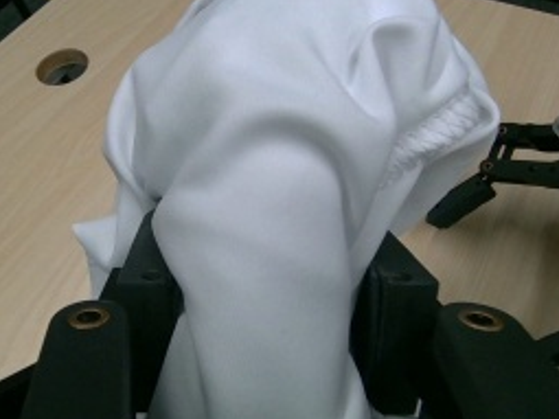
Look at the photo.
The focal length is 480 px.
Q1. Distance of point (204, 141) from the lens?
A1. 0.077 m

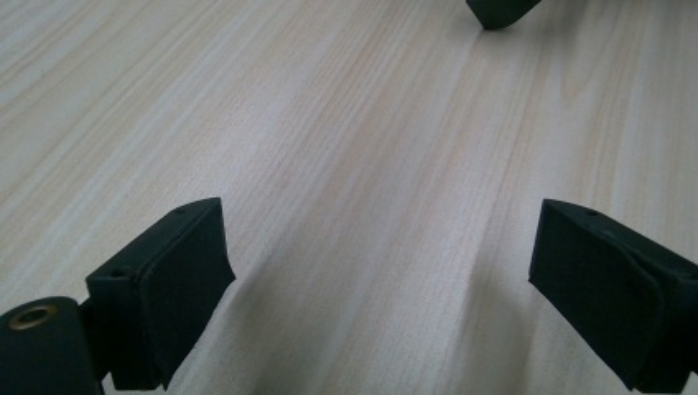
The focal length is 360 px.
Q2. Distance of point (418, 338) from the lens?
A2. 0.103 m

